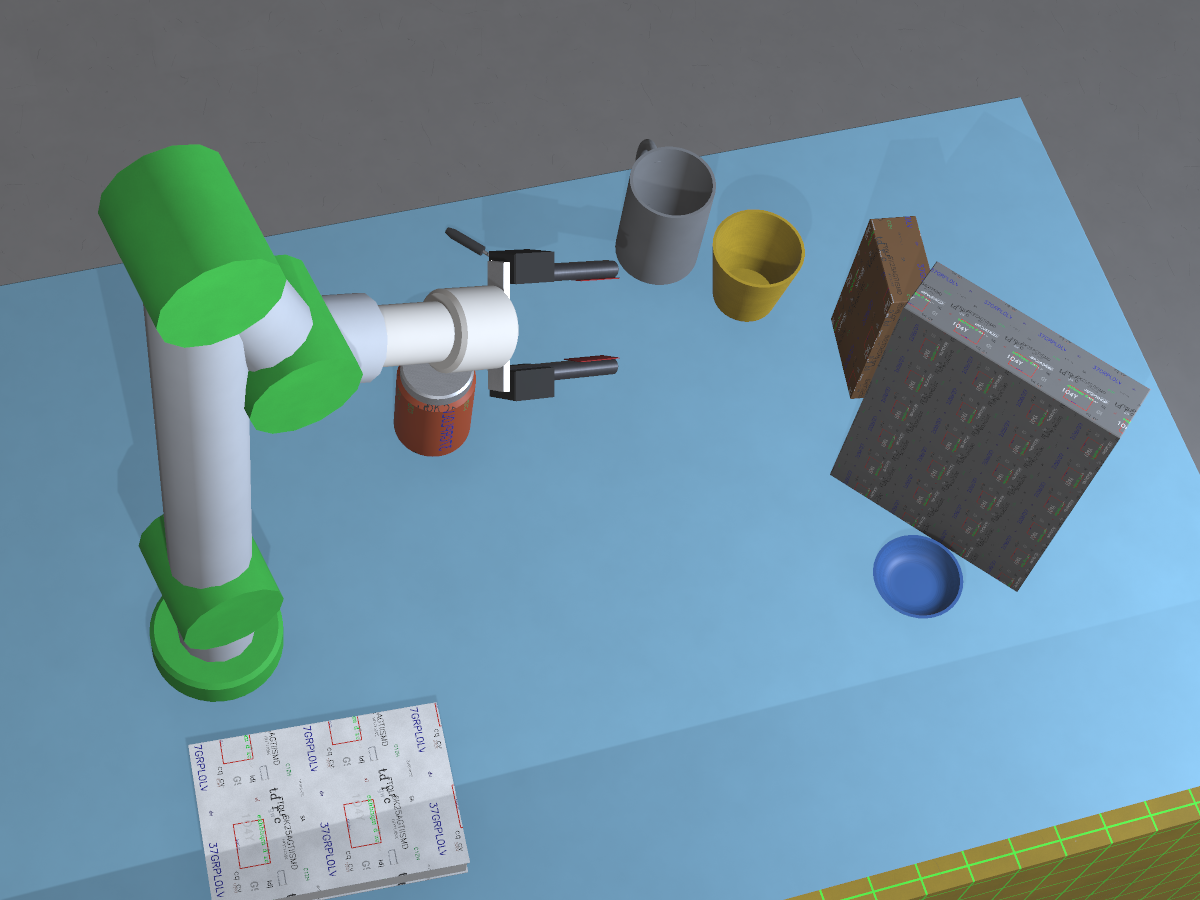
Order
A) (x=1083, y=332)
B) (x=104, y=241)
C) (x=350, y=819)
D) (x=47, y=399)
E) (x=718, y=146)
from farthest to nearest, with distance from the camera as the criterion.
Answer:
(x=718, y=146) > (x=104, y=241) > (x=1083, y=332) > (x=47, y=399) > (x=350, y=819)

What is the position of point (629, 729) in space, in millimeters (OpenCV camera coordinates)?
(26, 244, 1901)

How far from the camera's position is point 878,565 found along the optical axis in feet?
6.516

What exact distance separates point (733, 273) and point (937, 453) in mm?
328

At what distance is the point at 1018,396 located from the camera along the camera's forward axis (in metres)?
1.787

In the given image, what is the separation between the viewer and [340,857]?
5.872 ft

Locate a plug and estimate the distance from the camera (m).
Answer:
(466, 241), 2.113 m

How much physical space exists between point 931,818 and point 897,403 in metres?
0.362

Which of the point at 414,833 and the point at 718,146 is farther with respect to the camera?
the point at 718,146

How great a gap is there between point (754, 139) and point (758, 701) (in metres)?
1.253

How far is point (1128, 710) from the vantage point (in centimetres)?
196.4

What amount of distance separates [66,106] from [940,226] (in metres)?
1.281

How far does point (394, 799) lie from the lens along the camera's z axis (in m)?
1.819

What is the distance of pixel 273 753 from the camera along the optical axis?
182.6cm

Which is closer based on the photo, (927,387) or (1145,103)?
(927,387)

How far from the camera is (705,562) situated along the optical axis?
198.7cm

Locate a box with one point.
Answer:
(877, 295)

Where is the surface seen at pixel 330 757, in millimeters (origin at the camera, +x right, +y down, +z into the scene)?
(-226, 258, 1830)

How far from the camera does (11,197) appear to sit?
281.5 cm
